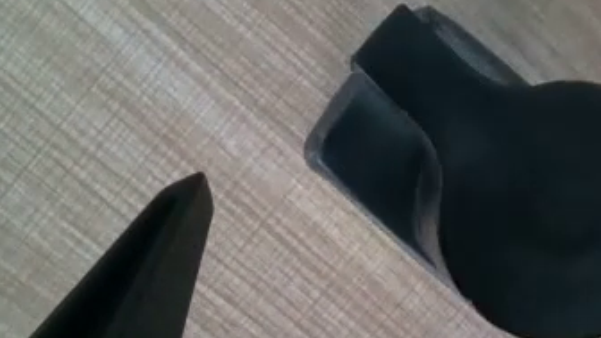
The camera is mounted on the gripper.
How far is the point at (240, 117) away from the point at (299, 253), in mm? About 48 mm
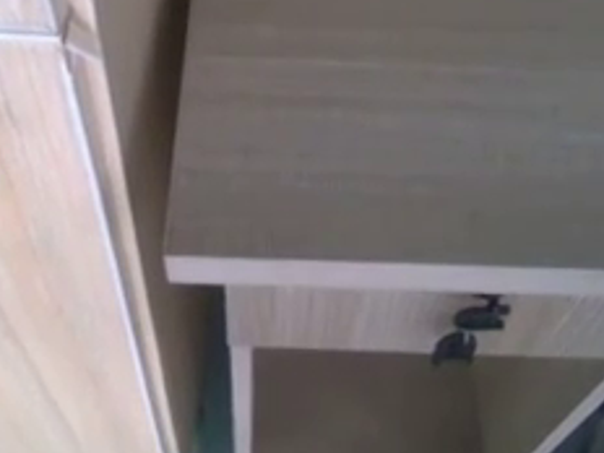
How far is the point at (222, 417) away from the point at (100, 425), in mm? About 330 mm
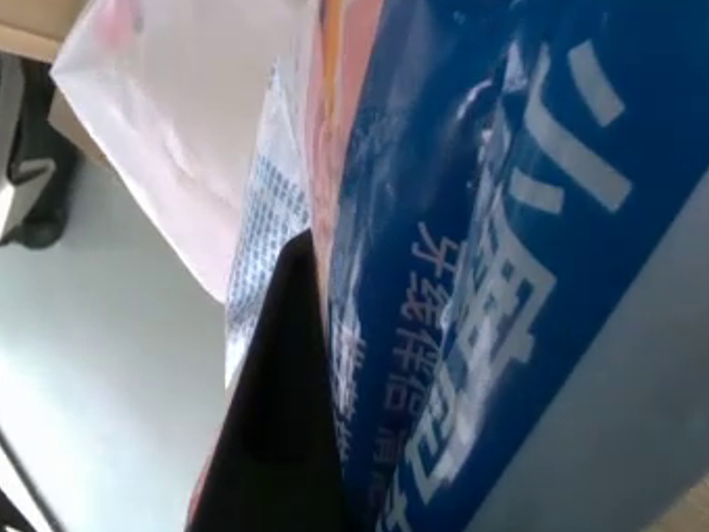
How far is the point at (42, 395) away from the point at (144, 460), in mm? About 519 mm
